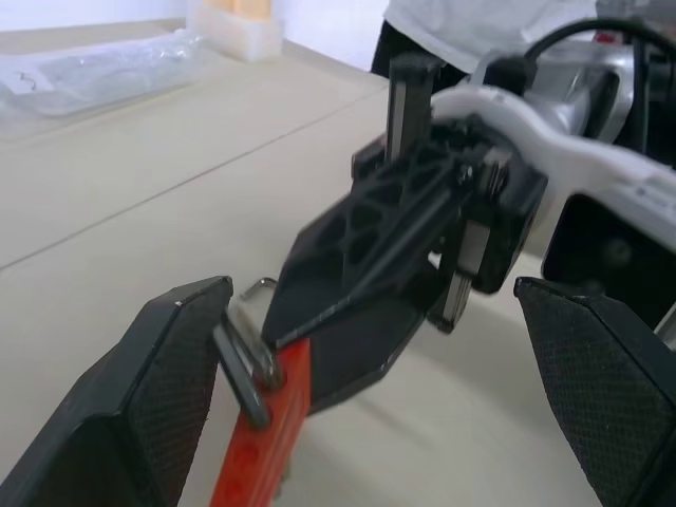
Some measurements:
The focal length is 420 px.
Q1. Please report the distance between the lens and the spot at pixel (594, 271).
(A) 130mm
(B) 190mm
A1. A

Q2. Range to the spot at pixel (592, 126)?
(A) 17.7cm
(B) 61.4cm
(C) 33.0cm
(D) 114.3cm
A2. A

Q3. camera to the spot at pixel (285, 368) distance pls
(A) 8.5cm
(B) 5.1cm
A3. A

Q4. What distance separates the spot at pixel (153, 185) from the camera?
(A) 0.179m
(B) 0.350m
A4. B

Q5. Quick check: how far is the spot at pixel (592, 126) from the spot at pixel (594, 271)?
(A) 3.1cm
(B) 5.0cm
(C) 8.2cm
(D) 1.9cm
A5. C

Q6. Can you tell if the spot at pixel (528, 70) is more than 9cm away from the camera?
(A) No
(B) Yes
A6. B

